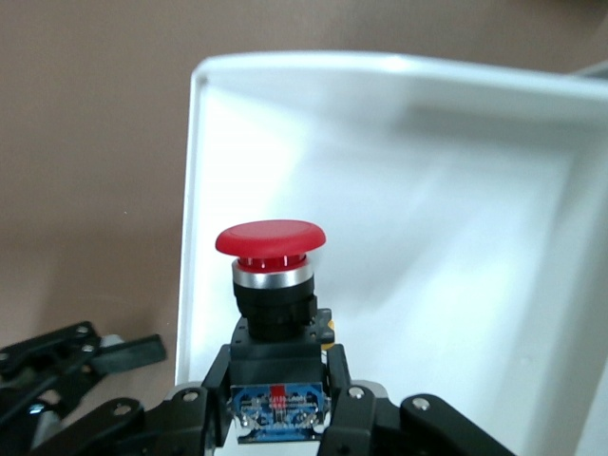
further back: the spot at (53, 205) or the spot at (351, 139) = spot at (53, 205)
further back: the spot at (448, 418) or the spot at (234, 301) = spot at (234, 301)
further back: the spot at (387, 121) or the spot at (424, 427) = spot at (387, 121)
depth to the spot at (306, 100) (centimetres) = 23.5
